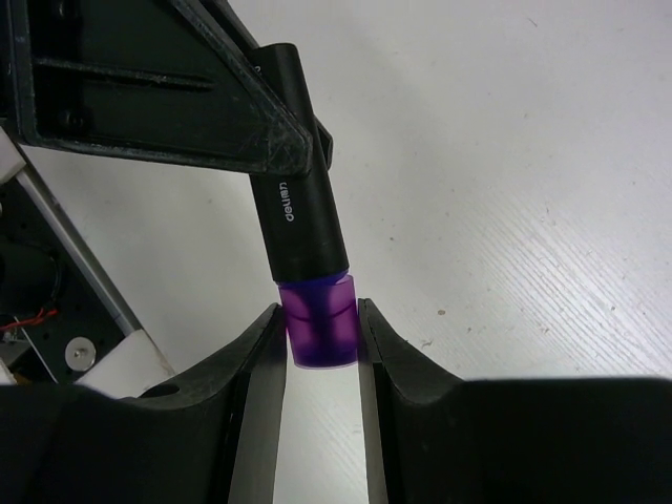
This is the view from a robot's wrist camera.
From the viewpoint, pixel 156,251 is farther than pixel 159,17 by approximately 25.1 cm.
Pixel 156,251 and pixel 650,129 are 42.0 cm apart.
The camera is separated from pixel 642,166 by 31.7 cm.
From the look of it, pixel 545,80 is 33.6 cm from the camera.
Measured in 3D, the distance from pixel 545,80 to pixel 642,166 is 10.1 cm.
Relative to the camera, pixel 331,302 sits at a depth of 13.9 cm.
The estimated depth of pixel 650,129 from the camera is 31.9 cm.
